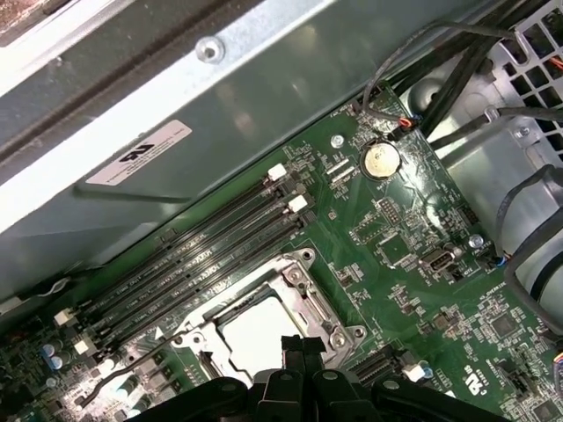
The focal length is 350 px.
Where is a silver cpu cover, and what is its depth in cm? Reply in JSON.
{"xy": [237, 329], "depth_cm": 20.2}
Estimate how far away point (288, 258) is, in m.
0.20
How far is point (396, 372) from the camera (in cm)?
20.0
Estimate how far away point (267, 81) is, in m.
0.11
